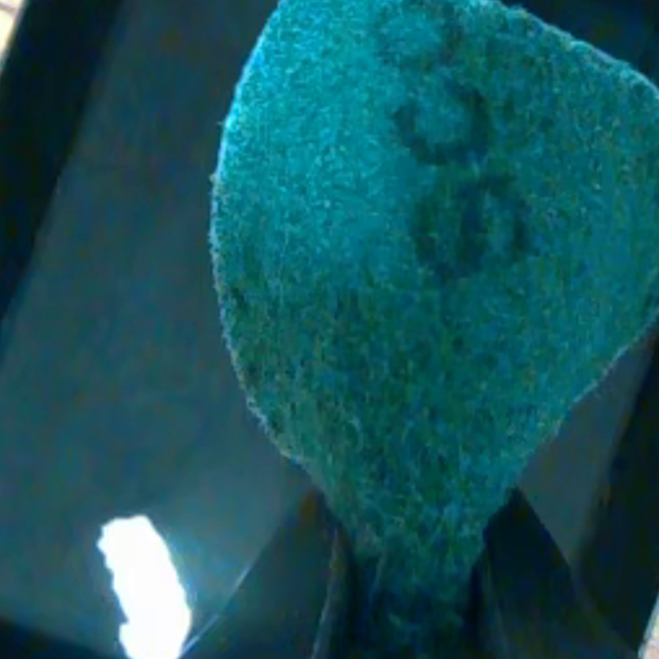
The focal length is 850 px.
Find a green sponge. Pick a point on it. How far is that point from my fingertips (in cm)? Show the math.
Where the fingertips would meet: pixel (404, 506), depth ≈ 9.5 cm
Green sponge: pixel (476, 201), depth ≈ 7.6 cm
Forward = object depth - fingertip depth = 7.6 - 9.5 = -1.9 cm
Right of the fingertips ≈ 0.7 cm
Down from the fingertips ≈ -3.4 cm
Straight-line distance = √(forward² + right² + down²) = √((-1.9)² + 0.7² + (-3.4)²) = 4.0 cm
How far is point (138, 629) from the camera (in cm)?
22.9
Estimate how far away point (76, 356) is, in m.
0.229
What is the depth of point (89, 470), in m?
0.228
